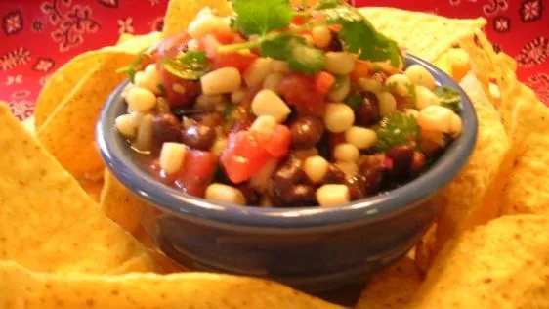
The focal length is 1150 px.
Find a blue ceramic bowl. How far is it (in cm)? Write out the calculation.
Pixel: (287, 229)
Edges: (141, 217), (434, 217)
Size in the image = 434 - 141 = 293 px
True size ~ 8.6 cm
Depth = focal length * true size / size in the image = 1150 * 8.6 / 293 = 33.8 cm
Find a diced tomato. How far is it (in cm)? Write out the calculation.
Pixel: (243, 155)
Edges: (232, 181), (255, 134)
Size in the image = sqrt((255 - 232)**2 + (181 - 134)**2) = 52 px
True size ~ 1.5 cm
Depth = focal length * true size / size in the image = 1150 * 1.5 / 52 = 33.2 cm
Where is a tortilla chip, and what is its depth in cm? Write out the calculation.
Pixel: (475, 170)
Edges: (438, 250), (479, 82)
Size in the image = sqrt((479 - 438)**2 + (250 - 82)**2) = 173 px
True size ~ 5.6 cm
Depth = focal length * true size / size in the image = 1150 * 5.6 / 173 = 37.2 cm
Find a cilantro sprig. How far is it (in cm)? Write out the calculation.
Pixel: (294, 53)
Edges: (262, 41), (323, 64)
Size in the image = sqrt((323 - 262)**2 + (64 - 41)**2) = 65 px
True size ~ 1.9 cm
Depth = focal length * true size / size in the image = 1150 * 1.9 / 65 = 33.6 cm
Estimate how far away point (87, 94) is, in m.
0.413
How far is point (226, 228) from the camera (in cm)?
32.7
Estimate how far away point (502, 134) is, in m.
0.382
